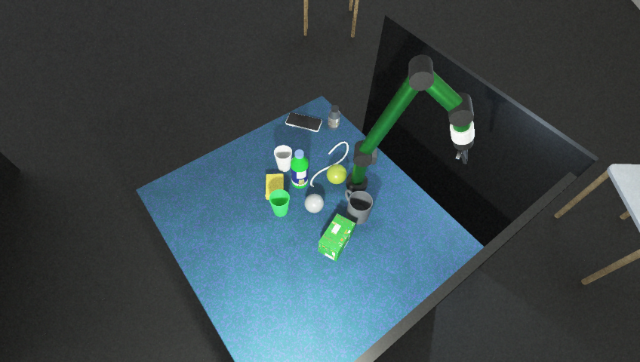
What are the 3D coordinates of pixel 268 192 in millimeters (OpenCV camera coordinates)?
(-182, 41, 1279)

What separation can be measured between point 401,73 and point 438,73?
0.206m

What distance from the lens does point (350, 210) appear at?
1203 millimetres

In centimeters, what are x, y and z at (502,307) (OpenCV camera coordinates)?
(88.1, 61.1, 175.5)

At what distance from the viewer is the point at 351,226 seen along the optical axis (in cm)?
116.1

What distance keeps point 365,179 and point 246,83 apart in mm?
1593

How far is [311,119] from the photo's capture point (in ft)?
4.950

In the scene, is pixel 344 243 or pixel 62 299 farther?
pixel 62 299

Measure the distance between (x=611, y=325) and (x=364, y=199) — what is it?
1.460m

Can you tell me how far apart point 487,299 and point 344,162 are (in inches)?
41.09

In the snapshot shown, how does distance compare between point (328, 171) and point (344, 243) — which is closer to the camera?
point (344, 243)

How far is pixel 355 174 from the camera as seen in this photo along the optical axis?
1254mm

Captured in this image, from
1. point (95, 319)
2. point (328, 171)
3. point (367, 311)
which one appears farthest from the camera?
point (95, 319)

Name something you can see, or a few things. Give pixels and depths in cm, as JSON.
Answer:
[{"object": "sponge", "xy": [273, 183], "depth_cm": 130.1}, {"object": "ball", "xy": [314, 203], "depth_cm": 122.0}, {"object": "cup", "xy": [283, 154], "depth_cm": 135.3}]

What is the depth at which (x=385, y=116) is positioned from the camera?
1018mm

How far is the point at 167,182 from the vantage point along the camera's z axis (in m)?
1.320

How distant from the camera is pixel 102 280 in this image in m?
1.756

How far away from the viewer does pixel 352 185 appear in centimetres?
129.8
